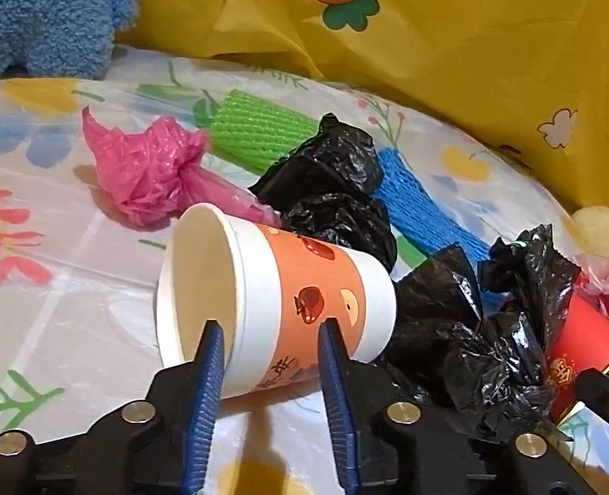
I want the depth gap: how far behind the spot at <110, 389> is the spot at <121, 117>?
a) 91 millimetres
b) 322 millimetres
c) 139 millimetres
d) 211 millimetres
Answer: c
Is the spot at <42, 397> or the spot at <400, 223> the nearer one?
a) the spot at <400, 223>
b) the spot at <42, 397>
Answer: b
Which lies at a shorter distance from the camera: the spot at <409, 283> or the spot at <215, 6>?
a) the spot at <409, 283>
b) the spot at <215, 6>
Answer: a
